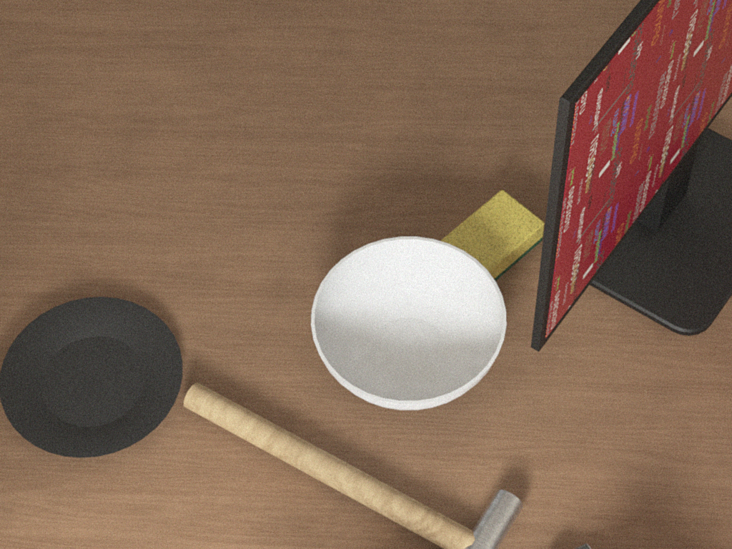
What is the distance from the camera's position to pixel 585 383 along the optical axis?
59.30 inches

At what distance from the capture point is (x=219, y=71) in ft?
5.62

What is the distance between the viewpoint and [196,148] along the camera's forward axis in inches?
65.37

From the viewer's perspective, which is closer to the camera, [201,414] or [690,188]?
[201,414]

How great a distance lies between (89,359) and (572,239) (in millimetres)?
493

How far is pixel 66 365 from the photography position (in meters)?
1.52

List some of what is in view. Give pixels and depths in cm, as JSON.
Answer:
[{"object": "monitor", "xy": [638, 154], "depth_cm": 132.1}, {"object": "bowl", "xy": [408, 322], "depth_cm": 154.1}]

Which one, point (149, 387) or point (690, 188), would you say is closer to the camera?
point (149, 387)

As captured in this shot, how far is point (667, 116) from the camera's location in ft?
4.39

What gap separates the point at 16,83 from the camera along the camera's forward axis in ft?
5.61

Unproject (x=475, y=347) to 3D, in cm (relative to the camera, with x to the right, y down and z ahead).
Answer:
(10.0, 6.6, 151.0)

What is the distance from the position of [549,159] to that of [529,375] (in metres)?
0.24

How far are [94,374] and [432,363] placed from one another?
12.18 inches

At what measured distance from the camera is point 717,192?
160.3 cm

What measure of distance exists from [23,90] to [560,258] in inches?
26.86

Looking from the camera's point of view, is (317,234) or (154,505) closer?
(154,505)

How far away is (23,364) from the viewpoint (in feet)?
4.98

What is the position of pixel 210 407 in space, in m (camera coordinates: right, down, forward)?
(-0.138, 0.118, 1.476)
